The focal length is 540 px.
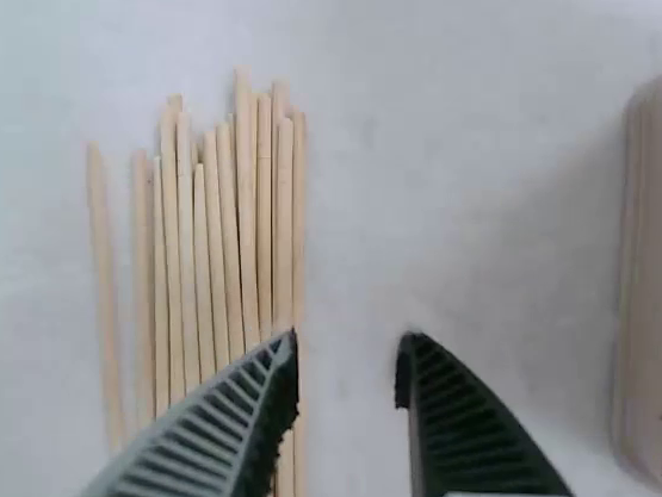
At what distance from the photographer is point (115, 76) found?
0.758 feet

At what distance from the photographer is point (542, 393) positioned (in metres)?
0.188

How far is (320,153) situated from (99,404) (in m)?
0.132

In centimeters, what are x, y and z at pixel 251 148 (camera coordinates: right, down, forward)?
(-3.2, -4.0, 21.7)

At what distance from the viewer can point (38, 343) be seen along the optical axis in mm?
220

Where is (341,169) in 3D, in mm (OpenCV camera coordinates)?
(4, -31, 210)

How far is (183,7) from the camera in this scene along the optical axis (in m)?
0.230

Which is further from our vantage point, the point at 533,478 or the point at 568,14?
the point at 568,14

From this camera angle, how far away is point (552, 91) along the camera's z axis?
20.2 centimetres

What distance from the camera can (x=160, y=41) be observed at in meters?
0.230

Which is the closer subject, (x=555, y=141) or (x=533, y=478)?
(x=533, y=478)

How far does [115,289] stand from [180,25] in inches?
4.50

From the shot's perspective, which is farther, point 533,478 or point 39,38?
point 39,38

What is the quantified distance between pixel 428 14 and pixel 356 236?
93 mm

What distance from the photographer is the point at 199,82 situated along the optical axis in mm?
225

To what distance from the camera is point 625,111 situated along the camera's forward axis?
0.645 feet

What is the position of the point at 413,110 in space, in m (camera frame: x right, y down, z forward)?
(0.032, -0.054, 0.209)

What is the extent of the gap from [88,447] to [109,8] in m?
0.184

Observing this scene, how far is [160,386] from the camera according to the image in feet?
0.686

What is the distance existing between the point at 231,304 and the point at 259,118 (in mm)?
76

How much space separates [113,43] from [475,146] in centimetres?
16.0
